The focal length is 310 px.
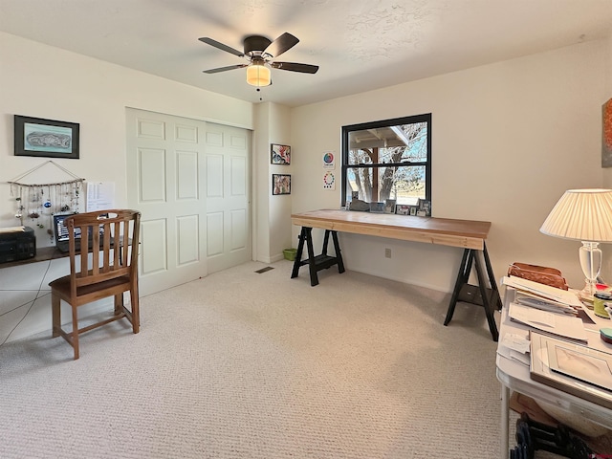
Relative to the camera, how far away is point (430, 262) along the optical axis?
11.5 feet

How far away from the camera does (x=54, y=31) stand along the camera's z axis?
2.27 m

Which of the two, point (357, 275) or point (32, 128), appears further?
point (357, 275)

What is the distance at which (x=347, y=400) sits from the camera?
175 cm

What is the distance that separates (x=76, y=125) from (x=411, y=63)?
3048 mm

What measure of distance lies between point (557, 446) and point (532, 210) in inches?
82.8

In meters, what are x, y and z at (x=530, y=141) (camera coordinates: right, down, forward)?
(2.03, -0.80, 2.82)

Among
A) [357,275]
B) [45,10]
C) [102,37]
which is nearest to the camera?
[45,10]

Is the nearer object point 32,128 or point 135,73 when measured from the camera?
point 32,128

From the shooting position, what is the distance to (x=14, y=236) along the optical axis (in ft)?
6.92

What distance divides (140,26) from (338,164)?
8.61 ft

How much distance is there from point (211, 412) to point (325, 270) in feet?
8.77

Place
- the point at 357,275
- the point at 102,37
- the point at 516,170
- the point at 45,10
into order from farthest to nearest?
the point at 357,275 > the point at 516,170 > the point at 102,37 > the point at 45,10

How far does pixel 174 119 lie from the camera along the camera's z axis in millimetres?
3475

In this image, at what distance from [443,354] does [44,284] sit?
126 inches

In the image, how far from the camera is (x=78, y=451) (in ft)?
4.65

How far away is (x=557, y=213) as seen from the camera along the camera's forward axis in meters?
1.58

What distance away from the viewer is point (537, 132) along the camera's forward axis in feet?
9.14

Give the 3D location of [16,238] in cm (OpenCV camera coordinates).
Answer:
(-197, 6, 212)

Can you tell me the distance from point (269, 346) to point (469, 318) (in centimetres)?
178

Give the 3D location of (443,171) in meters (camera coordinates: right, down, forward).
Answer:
(1.48, -0.62, 3.36)

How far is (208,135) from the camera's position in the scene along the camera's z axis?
3924mm
